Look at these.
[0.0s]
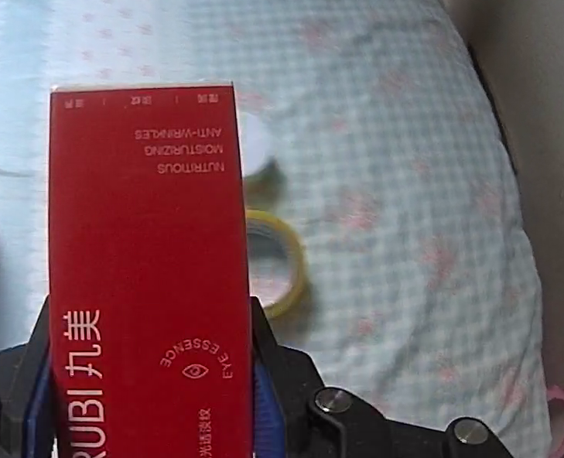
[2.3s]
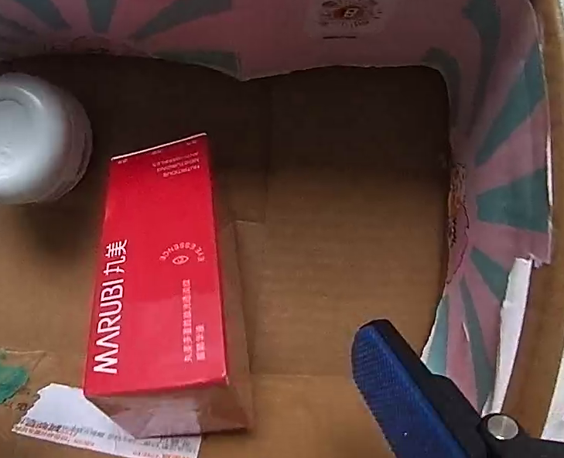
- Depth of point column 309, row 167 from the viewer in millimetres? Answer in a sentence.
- I'd say 203 mm.
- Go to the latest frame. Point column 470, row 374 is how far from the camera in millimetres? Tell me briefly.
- Roughly 155 mm.
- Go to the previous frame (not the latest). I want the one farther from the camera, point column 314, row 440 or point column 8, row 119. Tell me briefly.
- Point column 8, row 119, by depth.
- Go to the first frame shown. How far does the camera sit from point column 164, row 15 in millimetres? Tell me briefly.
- 508 mm, roughly.
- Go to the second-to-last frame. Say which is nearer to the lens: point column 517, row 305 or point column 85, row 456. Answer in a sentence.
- Point column 85, row 456 is nearer.
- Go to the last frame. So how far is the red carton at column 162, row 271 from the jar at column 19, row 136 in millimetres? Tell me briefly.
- roughly 84 mm
